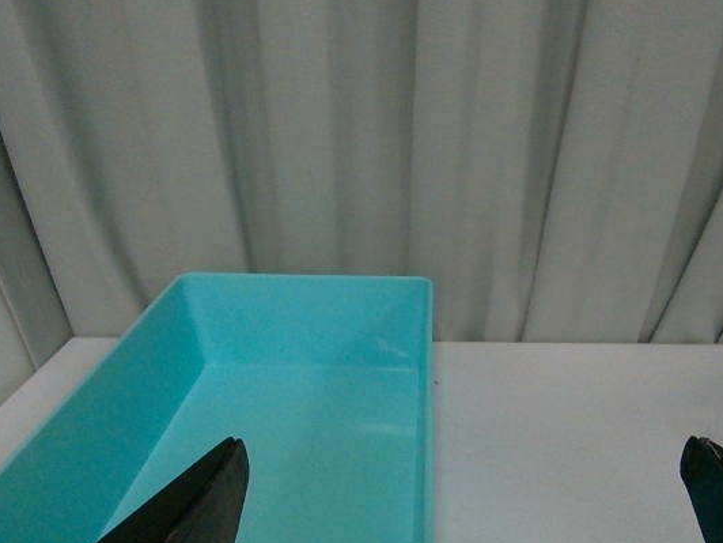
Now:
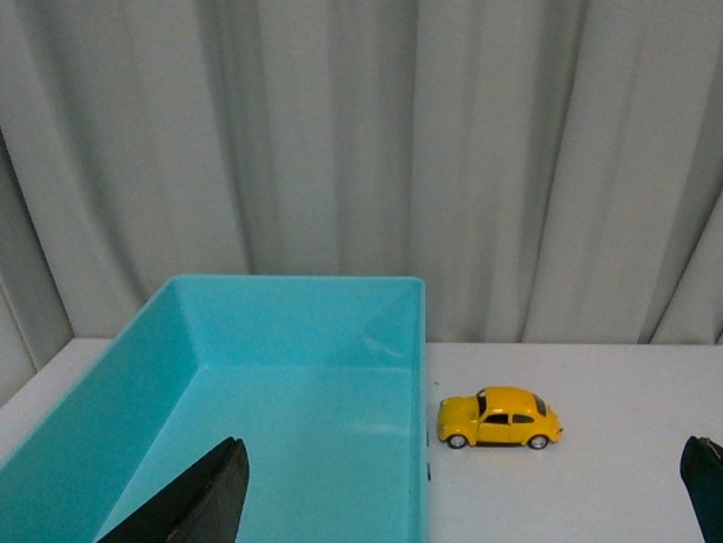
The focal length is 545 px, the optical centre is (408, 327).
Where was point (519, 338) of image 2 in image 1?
[520, 337]
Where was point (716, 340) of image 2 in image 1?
[717, 340]
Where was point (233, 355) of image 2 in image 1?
[233, 355]
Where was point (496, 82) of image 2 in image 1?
[497, 81]
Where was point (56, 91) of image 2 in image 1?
[56, 90]
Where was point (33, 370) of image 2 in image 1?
[32, 370]
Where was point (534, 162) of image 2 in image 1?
[535, 161]
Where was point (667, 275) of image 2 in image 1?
[668, 274]
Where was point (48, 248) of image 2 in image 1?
[47, 247]
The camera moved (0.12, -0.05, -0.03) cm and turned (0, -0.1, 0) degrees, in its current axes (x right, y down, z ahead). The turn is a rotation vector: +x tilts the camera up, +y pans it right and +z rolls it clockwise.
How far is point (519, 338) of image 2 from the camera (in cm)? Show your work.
Match in image 1: (520, 337)
Lens distortion: small
Corrected for the turn = (520, 337) rotated by (0, 0.1, 0) degrees = (521, 337)
Parallax in x = 521 - 519 = 2 px, too small to triangulate
Depth ~ 61.1 cm
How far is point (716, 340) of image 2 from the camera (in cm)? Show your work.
Match in image 1: (717, 340)
Lens distortion: small
Corrected for the turn = (717, 340) rotated by (0, 0.1, 0) degrees = (718, 340)
Parallax in x = 718 - 716 = 2 px, too small to triangulate
Depth ~ 61.7 cm
